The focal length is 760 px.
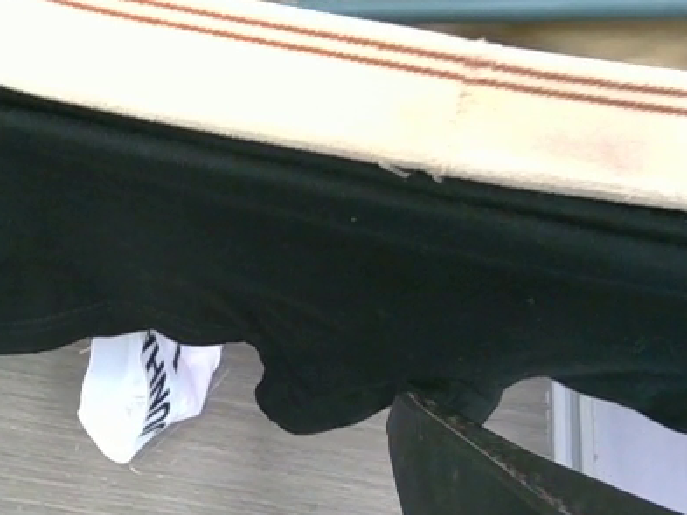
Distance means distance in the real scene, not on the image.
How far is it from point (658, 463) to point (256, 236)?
17.18 inches

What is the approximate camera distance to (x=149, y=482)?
468mm

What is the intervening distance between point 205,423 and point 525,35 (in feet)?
1.20

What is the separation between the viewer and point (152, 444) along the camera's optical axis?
18.91 inches

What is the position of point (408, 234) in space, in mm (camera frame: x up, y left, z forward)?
(5, -14, 182)

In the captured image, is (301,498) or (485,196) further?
(301,498)

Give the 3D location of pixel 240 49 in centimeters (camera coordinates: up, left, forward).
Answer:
(4.1, 2.1, 15.3)

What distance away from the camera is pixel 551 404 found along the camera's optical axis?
1.896 feet

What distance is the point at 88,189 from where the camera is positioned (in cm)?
18.6

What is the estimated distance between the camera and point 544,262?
0.602ft

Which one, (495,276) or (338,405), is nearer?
(495,276)

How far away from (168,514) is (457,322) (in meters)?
0.32

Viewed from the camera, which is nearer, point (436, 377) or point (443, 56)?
point (443, 56)

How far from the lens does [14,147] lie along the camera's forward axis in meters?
0.17

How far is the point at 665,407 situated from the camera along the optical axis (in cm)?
25.7

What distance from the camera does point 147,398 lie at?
38.5 cm

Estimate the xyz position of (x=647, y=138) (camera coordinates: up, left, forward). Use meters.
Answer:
(0.022, -0.056, 0.159)

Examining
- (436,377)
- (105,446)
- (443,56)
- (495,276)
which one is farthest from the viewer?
(105,446)

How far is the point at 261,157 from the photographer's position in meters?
0.17

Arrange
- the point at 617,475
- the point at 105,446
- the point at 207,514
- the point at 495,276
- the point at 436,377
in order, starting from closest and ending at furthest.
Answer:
the point at 495,276, the point at 436,377, the point at 105,446, the point at 207,514, the point at 617,475

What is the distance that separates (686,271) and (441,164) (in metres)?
0.06

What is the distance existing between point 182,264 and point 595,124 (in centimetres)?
11.4

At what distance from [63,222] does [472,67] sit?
11.7cm
